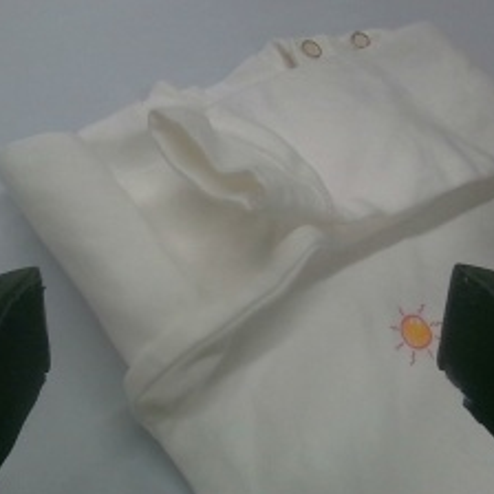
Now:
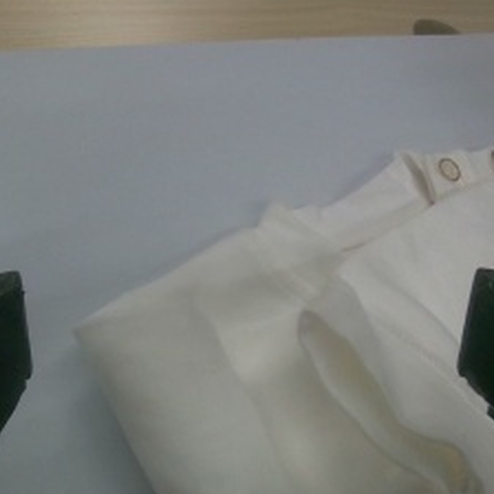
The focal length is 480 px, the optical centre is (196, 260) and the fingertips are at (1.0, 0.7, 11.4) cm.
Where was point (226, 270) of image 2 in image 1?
[119, 129]
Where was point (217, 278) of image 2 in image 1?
[114, 135]
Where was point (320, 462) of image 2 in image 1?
[200, 249]
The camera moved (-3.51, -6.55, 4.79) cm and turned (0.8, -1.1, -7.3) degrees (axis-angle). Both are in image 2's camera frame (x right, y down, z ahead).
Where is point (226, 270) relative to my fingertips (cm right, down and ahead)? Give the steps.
Match in image 1: (119, 129)
Lens distortion: small
Without the rotation = (119, 129) rotated by (-0.8, 1.1, 7.3) degrees = (145, 128)
Disparity in y = 128 - 270 = -142 px
Pixels from centre = 128 - 260 = -132 px
Depth = (focal length * move down - pixels from centre * move ahead) / disparity = (480 * (-6.55) - (-132) * 4.79) / (-142) = (-3144 - (-632.28)) / (-142) = -2511.72 / (-142) = 17.7 cm
Right of the camera = (x - centre x) * depth / focal length = (226 - 196) * 17.7 / 480 = 1.1 cm
Down from the camera = (y - centre y) * depth / focal length = (270 - 260) * 17.7 / 480 = 0.4 cm
Offset = (right, down, depth) - fingertips = (1.1, 0.4, 17.7) - (1.0, 0.7, 11.4) = (0.1, -0.3, 6.3) cm
Between the fingers? no
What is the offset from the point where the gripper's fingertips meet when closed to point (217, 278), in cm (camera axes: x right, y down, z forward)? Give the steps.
Match in image 1: (114, 135)
Lens distortion: small
Without the rotation = (114, 135) rotated by (-0.8, 1.1, 7.3) degrees = (140, 134)
Disparity in y = 134 - 278 = -144 px
Pixels from centre = 134 - 260 = -126 px
Depth = (focal length * move down - pixels from centre * move ahead) / disparity = (480 * (-6.55) - (-126) * 4.79) / (-144) = (-3144 - (-603.54)) / (-144) = -2540.46 / (-144) = 17.6 cm
Right of the camera = (x - centre x) * depth / focal length = (217 - 196) * 17.6 / 480 = 0.8 cm
Down from the camera = (y - centre y) * depth / focal length = (278 - 260) * 17.6 / 480 = 0.7 cm
Offset = (right, down, depth) - fingertips = (0.8, 0.7, 17.6) - (1.0, 0.7, 11.4) = (-0.2, 0.0, 6.2) cm
Between the fingers? no
